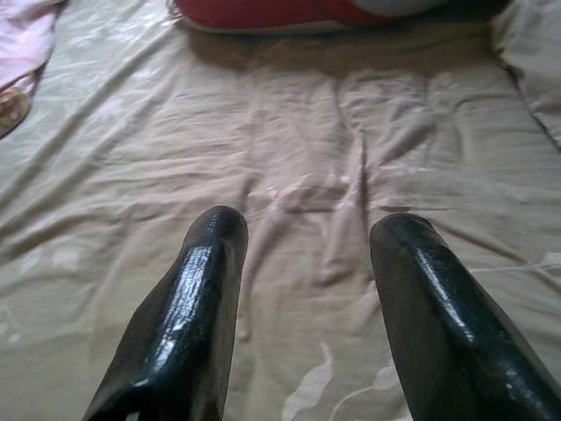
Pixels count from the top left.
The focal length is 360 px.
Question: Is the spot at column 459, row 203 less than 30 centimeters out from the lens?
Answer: nope

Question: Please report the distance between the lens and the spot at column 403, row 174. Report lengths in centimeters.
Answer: 38.9 centimeters

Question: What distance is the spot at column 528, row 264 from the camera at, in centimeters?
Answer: 30.4 centimeters

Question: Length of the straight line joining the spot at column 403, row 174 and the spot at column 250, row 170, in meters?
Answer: 0.175 meters

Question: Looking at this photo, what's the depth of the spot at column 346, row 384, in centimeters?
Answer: 25.6 centimeters

